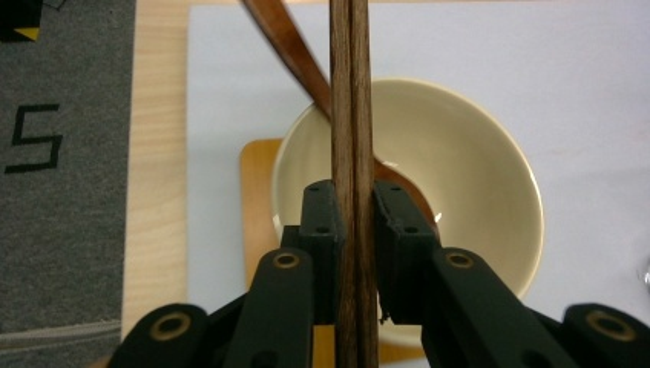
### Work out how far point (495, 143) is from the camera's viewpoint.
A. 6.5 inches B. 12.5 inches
A

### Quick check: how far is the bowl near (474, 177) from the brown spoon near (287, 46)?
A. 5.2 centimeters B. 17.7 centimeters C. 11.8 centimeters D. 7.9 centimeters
C

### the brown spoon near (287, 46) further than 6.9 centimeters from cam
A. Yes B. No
A

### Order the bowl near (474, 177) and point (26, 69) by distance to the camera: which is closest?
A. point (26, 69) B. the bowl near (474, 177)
B

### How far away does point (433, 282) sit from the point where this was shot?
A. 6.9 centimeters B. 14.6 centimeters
A

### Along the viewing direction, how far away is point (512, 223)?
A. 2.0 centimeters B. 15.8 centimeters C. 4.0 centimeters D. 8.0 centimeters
B

